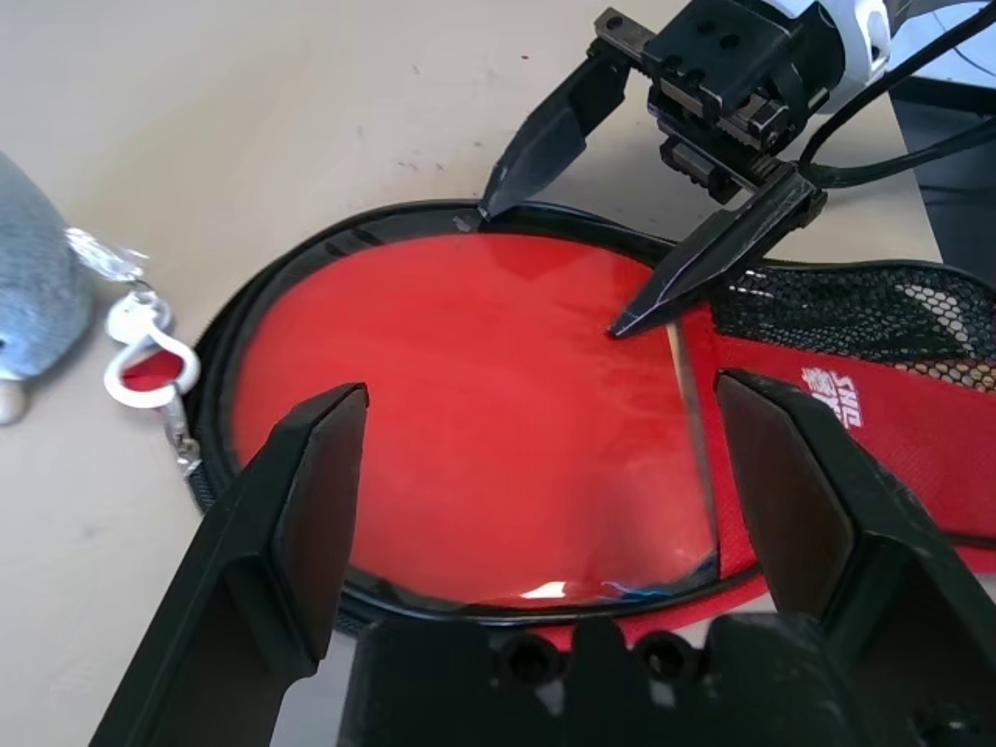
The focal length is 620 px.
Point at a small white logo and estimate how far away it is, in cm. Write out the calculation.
Location: (831, 388)
Edges: (810, 367), (861, 415)
Apparent size = √((861 - 810)² + (415 - 367)²) = 70 px
Real size ≈ 2.2 cm
Distance = focal length × real size / apparent size = 620 × 2.2 / 70 = 19.5 cm
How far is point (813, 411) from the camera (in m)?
0.094
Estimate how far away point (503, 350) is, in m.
0.219
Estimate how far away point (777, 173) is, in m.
0.213
